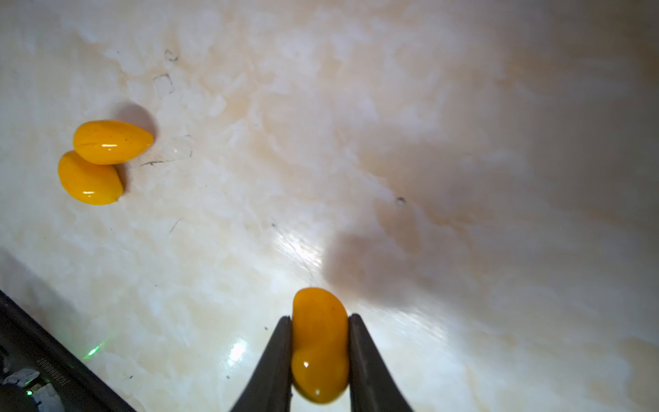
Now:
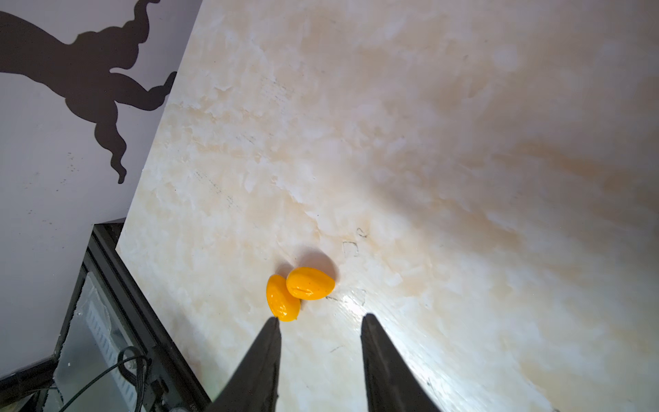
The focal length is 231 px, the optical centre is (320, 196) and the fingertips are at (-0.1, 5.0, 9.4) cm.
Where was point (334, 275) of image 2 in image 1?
[152, 129]
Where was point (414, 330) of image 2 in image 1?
[248, 163]
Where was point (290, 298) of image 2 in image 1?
[88, 167]
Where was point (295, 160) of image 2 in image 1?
out of view
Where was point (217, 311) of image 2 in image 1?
[42, 235]
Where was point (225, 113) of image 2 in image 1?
out of view
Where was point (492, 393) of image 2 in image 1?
[336, 207]
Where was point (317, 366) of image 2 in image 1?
[160, 256]
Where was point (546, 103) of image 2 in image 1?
out of view
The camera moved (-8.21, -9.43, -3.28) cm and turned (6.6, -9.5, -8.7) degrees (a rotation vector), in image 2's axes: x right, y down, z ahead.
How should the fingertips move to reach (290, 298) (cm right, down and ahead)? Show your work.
In image 1: (88, 167)
Lens distortion: small
Without the rotation = (88, 167) rotated by (-6.6, 9.5, 8.7) degrees = (161, 169)
Disparity in x = 161 − 290 = -129 px
Pixels from centre = 161 − 320 = -159 px
Depth = (focal length × move right − pixels from centre × move ahead) / disparity = (231 × (-8.21) − (-159) × (-3.28)) / (-129) = (-1896.51 − 521.52) / (-129) = -2418.03 / (-129) = 18.7 cm
Right of the camera ≈ -2.5 cm
Down from the camera ≈ 7.8 cm
From the fingertips = (right, down, depth) − fingertips = (-2.5, 7.8, 18.7) − (-0.1, 5.0, 9.4) = (-2.4, 2.8, 9.3) cm
Is that point where the fingertips would close? no
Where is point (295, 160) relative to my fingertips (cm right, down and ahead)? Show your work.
In image 1: out of view, so can't triangulate
Depth by eye ≈ 20.9 cm
Right of the camera ≈ -2.3 cm
Down from the camera ≈ -3.0 cm
From the fingertips = (right, down, depth) − fingertips = (-2.3, -3.0, 20.9) − (-0.1, 5.0, 9.4) = (-2.2, -8.0, 11.5) cm
Is that point where the fingertips would close? no
